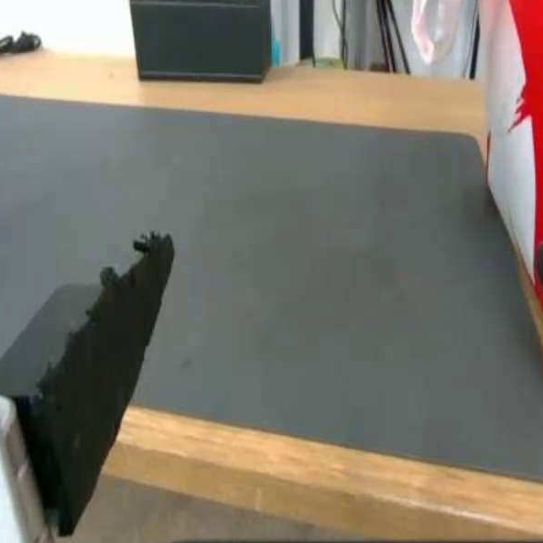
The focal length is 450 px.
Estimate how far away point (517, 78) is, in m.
0.233
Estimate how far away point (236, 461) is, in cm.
22.5
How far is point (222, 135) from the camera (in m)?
0.531
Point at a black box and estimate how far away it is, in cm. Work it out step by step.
Location: (192, 34)
Opposite edges: (134, 34), (271, 36)
Size in pixels = √((271 - 134)² + (36 - 34)²) = 137 px
Actual size ≈ 21.2 cm
Depth = focal length × actual size / size in pixels = 450 × 21.2 / 137 = 69.6 cm
